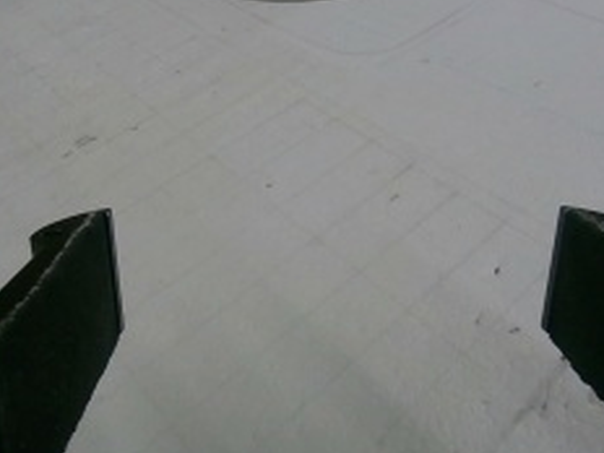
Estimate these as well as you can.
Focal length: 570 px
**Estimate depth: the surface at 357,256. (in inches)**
7.1

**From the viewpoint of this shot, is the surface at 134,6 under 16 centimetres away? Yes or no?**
no

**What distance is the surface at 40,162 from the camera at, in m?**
0.222

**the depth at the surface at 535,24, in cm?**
26.3

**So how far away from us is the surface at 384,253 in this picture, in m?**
0.181

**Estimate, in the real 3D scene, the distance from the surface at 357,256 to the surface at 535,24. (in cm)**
15.8

